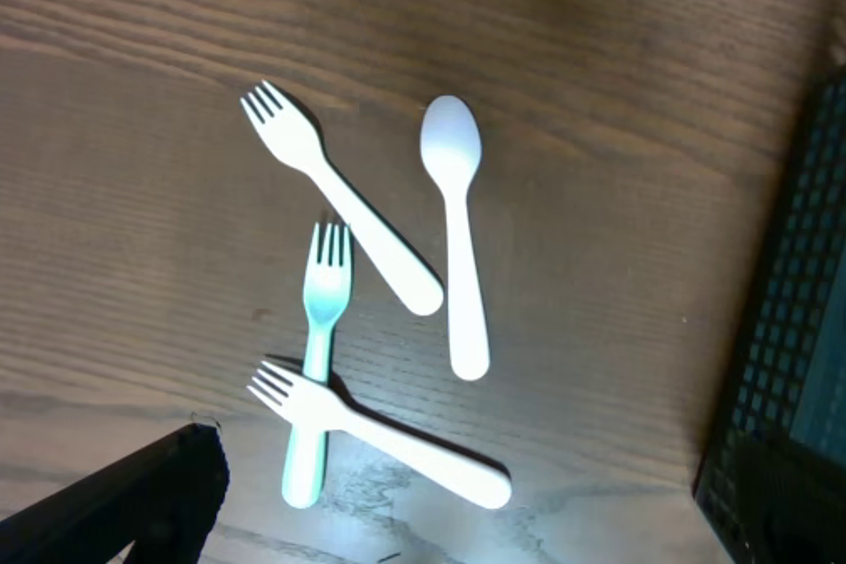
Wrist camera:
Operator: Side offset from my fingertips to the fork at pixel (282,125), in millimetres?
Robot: 104 millimetres to the left
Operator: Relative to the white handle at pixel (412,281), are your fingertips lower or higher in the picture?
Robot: lower
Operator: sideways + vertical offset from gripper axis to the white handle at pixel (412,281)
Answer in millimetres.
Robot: 33 millimetres to the left / 72 millimetres down
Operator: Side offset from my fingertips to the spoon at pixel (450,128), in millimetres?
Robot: 11 millimetres to the left
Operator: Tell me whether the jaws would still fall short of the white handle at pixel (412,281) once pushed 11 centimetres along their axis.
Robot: yep
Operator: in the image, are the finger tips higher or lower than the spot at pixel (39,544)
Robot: higher
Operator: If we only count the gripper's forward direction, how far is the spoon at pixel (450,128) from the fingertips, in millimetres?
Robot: 237 millimetres
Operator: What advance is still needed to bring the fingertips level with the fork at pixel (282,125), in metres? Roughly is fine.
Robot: 0.23 metres
